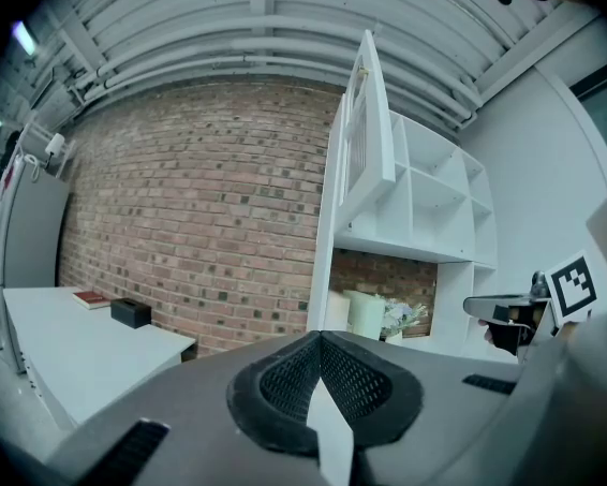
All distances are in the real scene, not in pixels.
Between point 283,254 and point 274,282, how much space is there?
13.7cm

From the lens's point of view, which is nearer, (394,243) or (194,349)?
(394,243)

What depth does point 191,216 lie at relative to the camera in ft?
2.43

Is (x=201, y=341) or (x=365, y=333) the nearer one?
(x=365, y=333)

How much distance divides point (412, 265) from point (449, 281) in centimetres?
22.5

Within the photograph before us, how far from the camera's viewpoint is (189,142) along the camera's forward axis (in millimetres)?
796

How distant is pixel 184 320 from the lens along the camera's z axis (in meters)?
0.67

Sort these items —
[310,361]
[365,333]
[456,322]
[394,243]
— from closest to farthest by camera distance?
[310,361], [365,333], [394,243], [456,322]

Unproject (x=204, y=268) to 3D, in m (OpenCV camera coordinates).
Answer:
(-0.473, 0.117, 0.712)

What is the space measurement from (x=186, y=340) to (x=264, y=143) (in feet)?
3.54

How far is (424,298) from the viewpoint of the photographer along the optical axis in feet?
2.56

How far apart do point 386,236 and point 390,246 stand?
0.477ft

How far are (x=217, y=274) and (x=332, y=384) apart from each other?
763 mm

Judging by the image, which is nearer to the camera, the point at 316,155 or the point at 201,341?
the point at 201,341

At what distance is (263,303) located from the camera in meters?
0.71

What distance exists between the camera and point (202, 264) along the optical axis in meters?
0.71

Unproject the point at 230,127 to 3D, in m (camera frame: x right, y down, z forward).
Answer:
(-0.449, -0.692, 0.830)

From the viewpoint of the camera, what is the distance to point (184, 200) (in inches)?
29.47

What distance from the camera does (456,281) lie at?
1.919ft

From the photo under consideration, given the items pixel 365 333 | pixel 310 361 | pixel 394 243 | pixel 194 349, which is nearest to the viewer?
pixel 310 361

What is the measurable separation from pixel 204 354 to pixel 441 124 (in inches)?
99.42

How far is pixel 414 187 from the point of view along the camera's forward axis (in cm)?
63.2

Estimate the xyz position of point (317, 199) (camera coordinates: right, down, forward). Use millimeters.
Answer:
(71, -224, 805)
